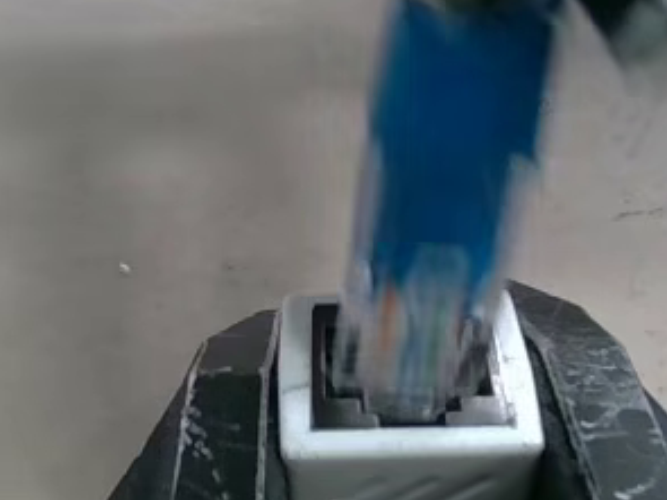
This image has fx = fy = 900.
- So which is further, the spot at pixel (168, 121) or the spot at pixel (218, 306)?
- The spot at pixel (168, 121)
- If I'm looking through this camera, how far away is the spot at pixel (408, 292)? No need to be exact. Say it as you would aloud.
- Seven centimetres
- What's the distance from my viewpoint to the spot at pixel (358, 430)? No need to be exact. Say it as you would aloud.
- Seven centimetres
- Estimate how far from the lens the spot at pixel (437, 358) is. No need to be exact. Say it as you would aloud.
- Seven centimetres
